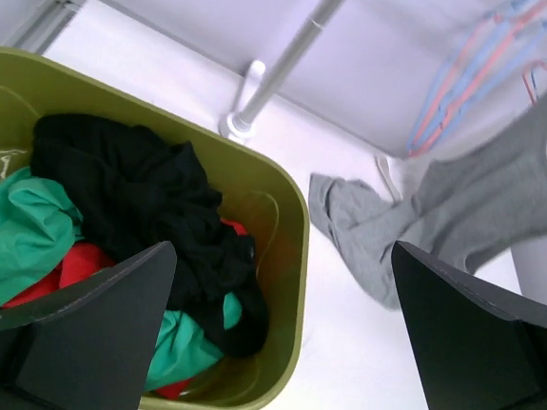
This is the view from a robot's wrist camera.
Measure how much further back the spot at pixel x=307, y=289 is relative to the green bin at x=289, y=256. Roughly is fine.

6 in

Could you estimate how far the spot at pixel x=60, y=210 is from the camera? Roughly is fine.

14 in

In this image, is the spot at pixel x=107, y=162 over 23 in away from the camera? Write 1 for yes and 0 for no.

0

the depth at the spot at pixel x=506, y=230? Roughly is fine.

24 in

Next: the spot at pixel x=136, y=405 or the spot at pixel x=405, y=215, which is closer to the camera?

The spot at pixel x=136, y=405

